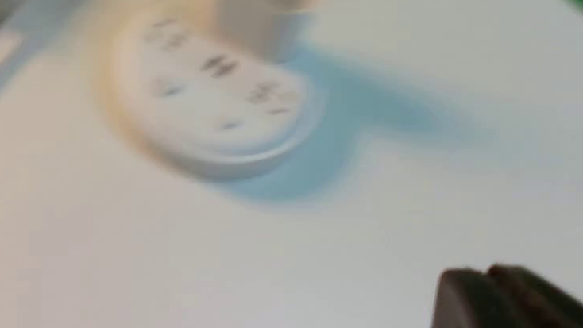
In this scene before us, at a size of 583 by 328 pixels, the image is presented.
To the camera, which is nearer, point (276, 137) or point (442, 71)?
point (276, 137)

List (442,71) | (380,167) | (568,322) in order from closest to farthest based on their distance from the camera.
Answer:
(568,322), (380,167), (442,71)

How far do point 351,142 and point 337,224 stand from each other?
0.063 m

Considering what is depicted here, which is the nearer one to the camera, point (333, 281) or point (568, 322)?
point (568, 322)

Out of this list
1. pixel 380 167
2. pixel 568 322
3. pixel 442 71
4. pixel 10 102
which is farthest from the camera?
pixel 442 71

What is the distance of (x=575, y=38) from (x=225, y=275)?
35.5cm

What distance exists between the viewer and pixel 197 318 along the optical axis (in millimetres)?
415

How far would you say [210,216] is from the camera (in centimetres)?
44.4

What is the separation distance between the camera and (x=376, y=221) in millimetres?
476

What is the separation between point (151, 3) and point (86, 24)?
0.163ft

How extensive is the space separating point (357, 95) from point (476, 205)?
4.29 inches

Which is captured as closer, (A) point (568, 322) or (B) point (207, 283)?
(A) point (568, 322)

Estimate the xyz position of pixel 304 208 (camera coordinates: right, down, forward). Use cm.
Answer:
(0.8, 2.8, 46.6)

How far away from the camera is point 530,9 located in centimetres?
60.4

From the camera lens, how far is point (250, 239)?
0.446 meters

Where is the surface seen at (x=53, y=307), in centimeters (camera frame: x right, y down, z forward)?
(-13.2, 8.1, 39.4)

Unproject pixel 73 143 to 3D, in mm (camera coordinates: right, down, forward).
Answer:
(-137, -13, 440)

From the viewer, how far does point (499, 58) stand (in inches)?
22.49

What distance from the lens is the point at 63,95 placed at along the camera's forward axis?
453 millimetres

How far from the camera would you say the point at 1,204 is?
1.346 feet

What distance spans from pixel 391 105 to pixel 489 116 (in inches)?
2.94

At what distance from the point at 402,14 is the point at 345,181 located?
0.522 ft

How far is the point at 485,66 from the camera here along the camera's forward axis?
563mm
